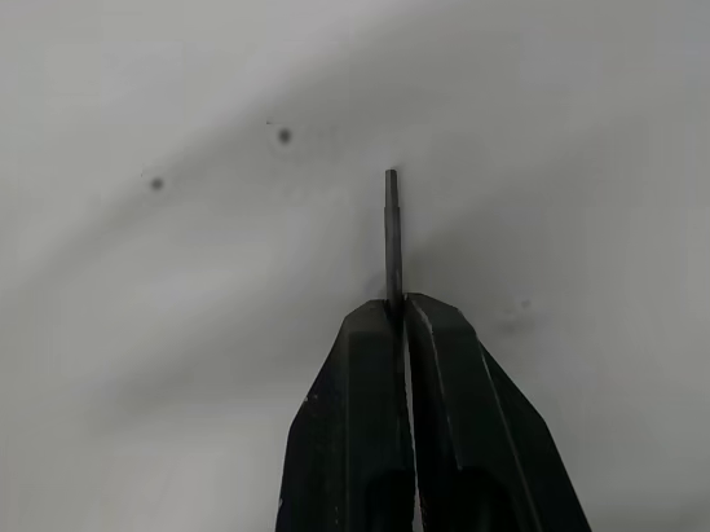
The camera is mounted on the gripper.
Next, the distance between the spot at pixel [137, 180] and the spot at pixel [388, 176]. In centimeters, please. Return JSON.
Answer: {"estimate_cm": 5.2}
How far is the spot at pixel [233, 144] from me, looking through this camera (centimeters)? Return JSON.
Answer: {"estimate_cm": 10.2}
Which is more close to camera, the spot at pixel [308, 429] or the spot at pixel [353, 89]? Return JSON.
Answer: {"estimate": "spot at pixel [308, 429]"}
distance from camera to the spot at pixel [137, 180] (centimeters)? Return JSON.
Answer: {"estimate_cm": 10.4}
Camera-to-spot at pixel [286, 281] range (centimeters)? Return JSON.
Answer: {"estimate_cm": 10.5}
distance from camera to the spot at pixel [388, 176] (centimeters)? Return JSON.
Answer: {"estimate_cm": 10.1}
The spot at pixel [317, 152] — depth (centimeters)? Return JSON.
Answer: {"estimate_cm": 10.2}
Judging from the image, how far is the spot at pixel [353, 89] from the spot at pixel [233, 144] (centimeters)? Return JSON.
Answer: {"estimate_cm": 2.6}
